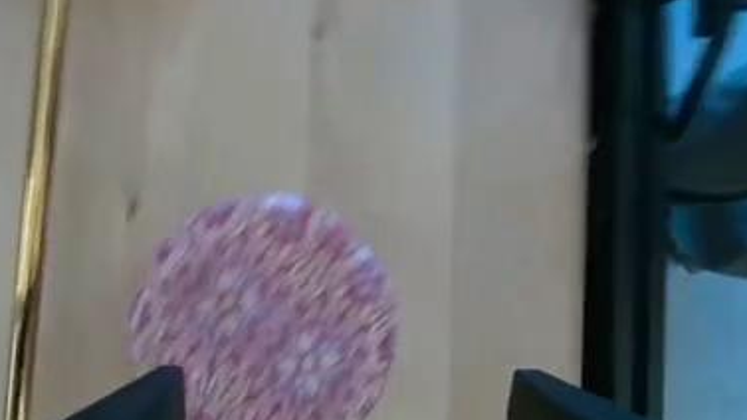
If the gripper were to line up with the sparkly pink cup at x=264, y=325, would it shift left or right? left
